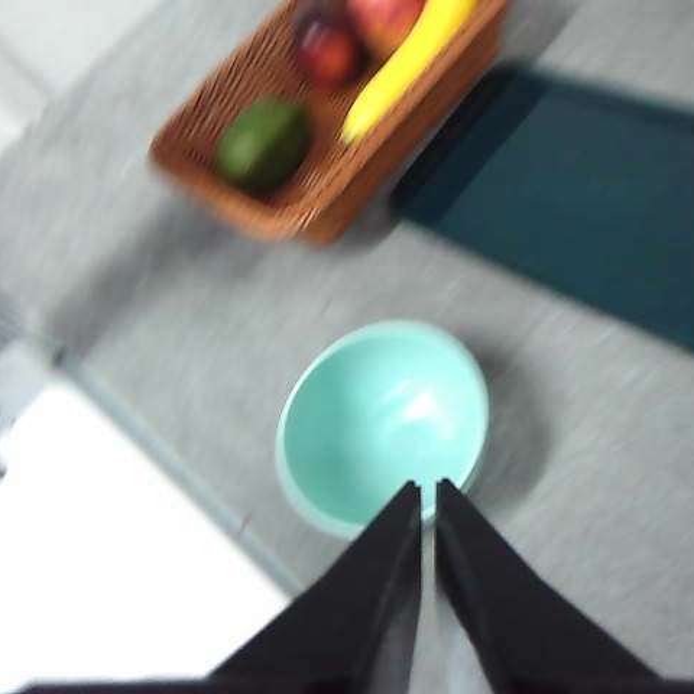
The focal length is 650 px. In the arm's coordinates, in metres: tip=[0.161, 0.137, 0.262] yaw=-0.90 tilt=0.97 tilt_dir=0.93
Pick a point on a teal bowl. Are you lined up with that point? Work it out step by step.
Teal bowl: at (386, 411)
Where the gripper would land if lowered vertically: (598, 656)
Error right in the picture ≈ -0.110 m
Error up in the picture ≈ 0.141 m
Picture right, in the arm's axes = (cos(yaw), sin(yaw)) = (cos(-0.90), sin(-0.90)) = (0.622, -0.783)
Picture up, in the arm's axes = (-sin(yaw), cos(yaw)) = (0.783, 0.622)
Move = error right × picture right + error up × picture up = -0.110 × (0.622, -0.783) + 0.141 × (0.783, 0.622) = (0.042, 0.174) m
Goal = tip + move = (0.161, 0.137) + (0.042, 0.174) = (0.203, 0.311) m
Length of the move = √(0.042² + 0.174²) = 0.179 m
Lined up (within 0.02 m)? 0.179 ≥ 0.02, so no
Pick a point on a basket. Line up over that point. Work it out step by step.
Basket: at (318, 201)
Where the gripper would land if lowered vertically: (598, 656)
Error right in the picture ≈ -0.136 m
Error up in the picture ≈ 0.270 m
Picture right, in the arm's axes = (cos(yaw), sin(yaw)) = (cos(-0.90), sin(-0.90)) = (0.622, -0.783)
Picture up, in the arm's axes = (-sin(yaw), cos(yaw)) = (0.783, 0.622)
Move = error right × picture right + error up × picture up = -0.136 × (0.622, -0.783) + 0.270 × (0.783, 0.622) = (0.127, 0.274) m
Goal = tip + move = (0.161, 0.137) + (0.127, 0.274) = (0.288, 0.411) m
Length of the move = √(0.127² + 0.274²) = 0.302 m
Lined up already (within 0.02 m)? 0.302 ≥ 0.02, so no
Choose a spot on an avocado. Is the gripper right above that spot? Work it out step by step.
Avocado: at (263, 145)
Where the gripper would land if lowered vertically: (598, 656)
Error right in the picture ≈ -0.199 m
Error up in the picture ≈ 0.359 m
Picture right, in the arm's axes = (cos(yaw), sin(yaw)) = (cos(-0.90), sin(-0.90)) = (0.622, -0.783)
Picture up, in the arm's axes = (-sin(yaw), cos(yaw)) = (0.783, 0.622)
Move = error right × picture right + error up × picture up = -0.199 × (0.622, -0.783) + 0.359 × (0.783, 0.622) = (0.157, 0.379) m
Goal = tip + move = (0.161, 0.137) + (0.157, 0.379) = (0.318, 0.516) m
Length of the move = √(0.157² + 0.379²) = 0.410 m
Lined up (within 0.02 m)? 0.410 ≥ 0.02, so no
